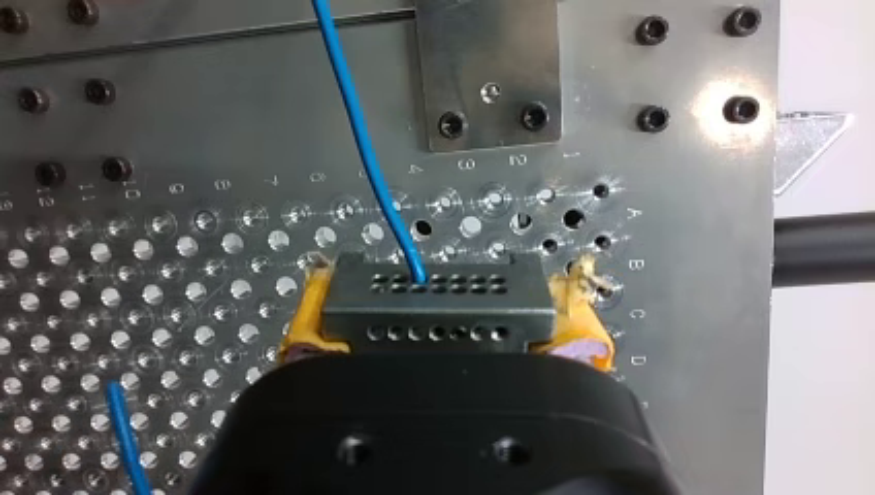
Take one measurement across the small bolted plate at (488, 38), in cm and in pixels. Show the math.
Real size: about 4.9 cm
Edges: (423, 76), (557, 69)
Apparent size = sqrt((557 - 423)^2 + (76 - 69)^2) = 134 px
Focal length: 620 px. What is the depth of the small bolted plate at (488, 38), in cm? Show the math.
Depth = focal length * real size / apparent size = 620 * 4.9 / 134 = 22.7 cm
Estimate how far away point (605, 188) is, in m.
0.24
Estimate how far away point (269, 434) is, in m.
0.08
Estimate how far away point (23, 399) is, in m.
0.29
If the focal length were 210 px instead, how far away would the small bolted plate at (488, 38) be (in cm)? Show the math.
Depth = focal length * real size / apparent size = 210 * 4.9 / 134 = 7.7 cm
